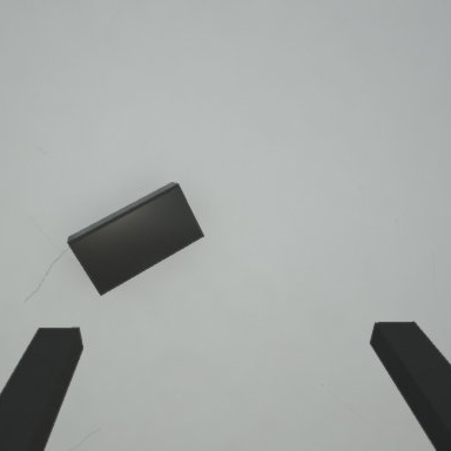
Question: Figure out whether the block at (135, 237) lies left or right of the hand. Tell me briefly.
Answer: Going by the photo, left.

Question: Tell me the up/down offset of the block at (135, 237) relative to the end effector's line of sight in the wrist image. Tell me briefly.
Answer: Target offset 9 millimetres up.

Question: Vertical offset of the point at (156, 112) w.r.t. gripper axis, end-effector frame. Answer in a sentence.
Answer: Nudge it 61 millimetres up.

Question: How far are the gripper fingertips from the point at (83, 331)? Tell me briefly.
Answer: Roughly 95 millimetres.

